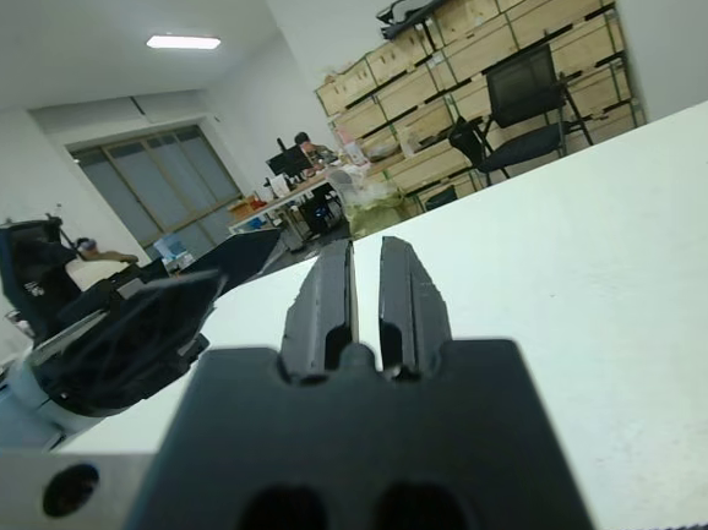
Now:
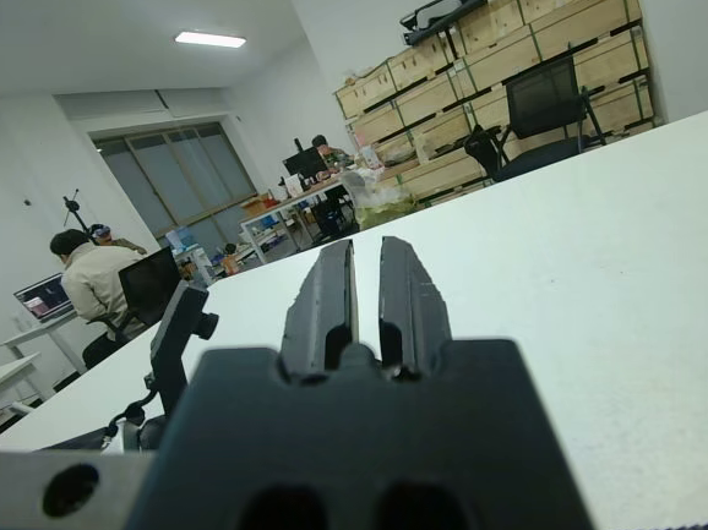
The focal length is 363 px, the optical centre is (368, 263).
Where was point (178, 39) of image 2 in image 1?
[149, 44]
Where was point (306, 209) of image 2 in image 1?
[293, 208]
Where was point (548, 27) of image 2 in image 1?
[523, 15]
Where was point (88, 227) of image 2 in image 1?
[73, 241]
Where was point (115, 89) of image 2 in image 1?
[89, 98]
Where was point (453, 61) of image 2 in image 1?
[432, 53]
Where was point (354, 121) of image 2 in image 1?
[337, 118]
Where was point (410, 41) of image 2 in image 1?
[388, 35]
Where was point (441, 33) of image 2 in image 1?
[418, 25]
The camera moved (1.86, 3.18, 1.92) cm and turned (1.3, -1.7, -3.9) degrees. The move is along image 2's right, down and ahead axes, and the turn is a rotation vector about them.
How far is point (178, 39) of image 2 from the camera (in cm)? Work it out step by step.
In image 1: (149, 44)
Lens distortion: small
With the camera's turn undone = (149, 44) rotated by (-1.3, 1.7, 3.9) degrees = (181, 45)
Parallax in y = 45 - 39 = 6 px, too small to triangulate
Depth: about 322.5 cm
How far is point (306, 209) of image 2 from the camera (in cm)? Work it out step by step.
In image 1: (293, 208)
Lens distortion: small
With the camera's turn undone = (293, 208) rotated by (-1.3, 1.7, 3.9) degrees = (308, 212)
Parallax in y = 212 - 209 = 3 px, too small to triangulate
Depth: about 372.9 cm
